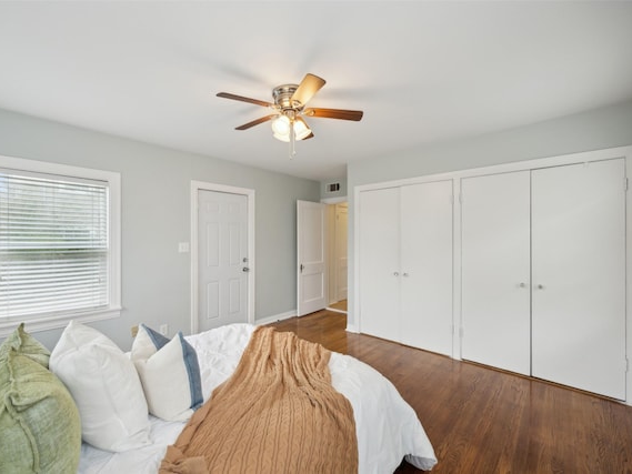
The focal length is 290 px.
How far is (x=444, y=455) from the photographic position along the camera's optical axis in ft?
5.79

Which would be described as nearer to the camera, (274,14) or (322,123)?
(274,14)

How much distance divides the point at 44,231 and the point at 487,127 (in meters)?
4.17

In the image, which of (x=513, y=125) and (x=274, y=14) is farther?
(x=513, y=125)

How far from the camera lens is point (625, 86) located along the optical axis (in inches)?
82.1

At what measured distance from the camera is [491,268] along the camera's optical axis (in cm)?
293

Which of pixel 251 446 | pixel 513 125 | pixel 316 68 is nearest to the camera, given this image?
pixel 251 446

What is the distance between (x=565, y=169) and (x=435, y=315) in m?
1.84

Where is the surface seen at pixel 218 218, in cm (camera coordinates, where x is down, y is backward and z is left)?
(-25, -375, 130)

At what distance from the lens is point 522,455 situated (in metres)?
1.78

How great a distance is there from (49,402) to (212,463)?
0.56 metres

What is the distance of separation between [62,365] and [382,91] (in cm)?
235

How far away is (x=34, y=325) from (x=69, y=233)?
0.83m

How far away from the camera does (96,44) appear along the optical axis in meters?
1.54

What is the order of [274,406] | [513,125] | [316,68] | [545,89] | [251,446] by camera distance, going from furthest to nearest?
1. [513,125]
2. [545,89]
3. [316,68]
4. [274,406]
5. [251,446]

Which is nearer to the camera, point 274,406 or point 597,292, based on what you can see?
point 274,406

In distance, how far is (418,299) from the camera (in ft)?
11.2

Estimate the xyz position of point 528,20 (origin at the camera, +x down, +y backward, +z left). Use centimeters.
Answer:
(-107, -145, -105)

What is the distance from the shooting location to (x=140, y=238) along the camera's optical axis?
3026 mm

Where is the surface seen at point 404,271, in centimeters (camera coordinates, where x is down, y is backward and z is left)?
(42, -350, -107)

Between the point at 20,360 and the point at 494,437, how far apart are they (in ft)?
8.47

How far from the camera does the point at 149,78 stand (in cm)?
186

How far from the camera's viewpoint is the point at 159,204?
318 centimetres
